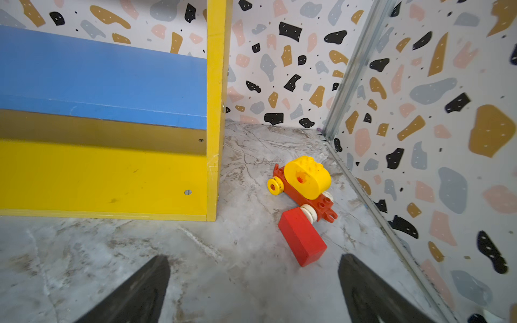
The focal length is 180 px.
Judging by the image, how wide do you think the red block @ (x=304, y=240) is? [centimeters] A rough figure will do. 4 cm, roughly.
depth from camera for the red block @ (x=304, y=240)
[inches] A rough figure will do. Looks like 8 in.
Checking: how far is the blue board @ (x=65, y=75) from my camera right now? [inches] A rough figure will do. Estimated at 7 in.
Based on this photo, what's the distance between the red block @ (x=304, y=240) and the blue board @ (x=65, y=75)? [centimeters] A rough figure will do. Around 29 cm.
